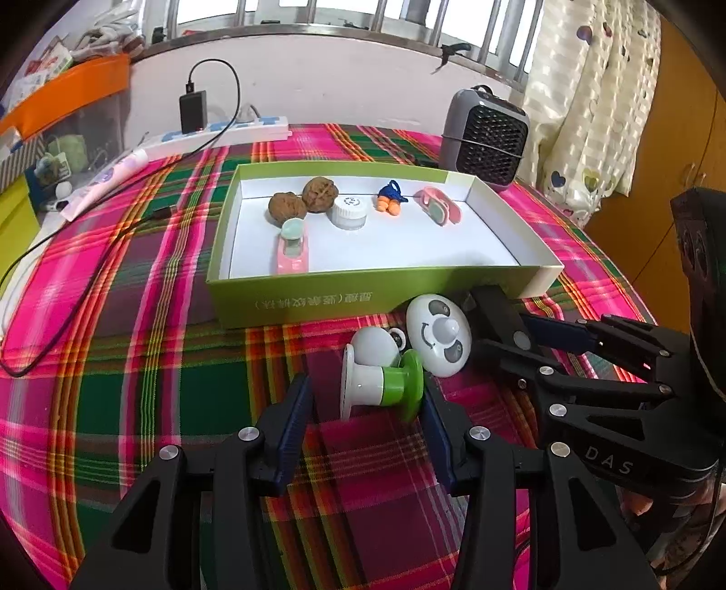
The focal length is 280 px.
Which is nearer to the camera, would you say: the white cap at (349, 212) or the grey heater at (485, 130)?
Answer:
the white cap
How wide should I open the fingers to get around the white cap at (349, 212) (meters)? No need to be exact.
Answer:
0.03 m
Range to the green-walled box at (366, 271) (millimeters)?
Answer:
131 mm
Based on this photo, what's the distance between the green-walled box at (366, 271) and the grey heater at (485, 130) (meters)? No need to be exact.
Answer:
0.28 m
